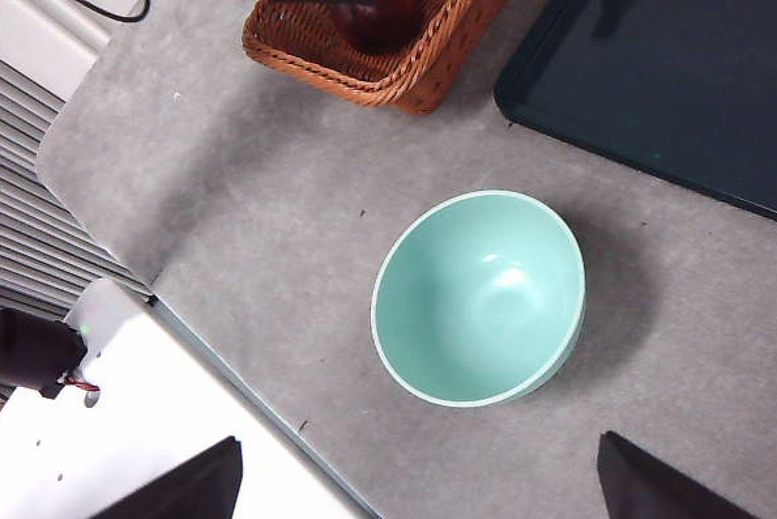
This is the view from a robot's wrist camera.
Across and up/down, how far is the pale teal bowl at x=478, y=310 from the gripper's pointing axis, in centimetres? The gripper should go 3.5 cm right and 5.8 cm down.
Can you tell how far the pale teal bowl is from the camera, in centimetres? That's 36.2 cm.
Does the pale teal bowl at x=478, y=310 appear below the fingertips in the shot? No.
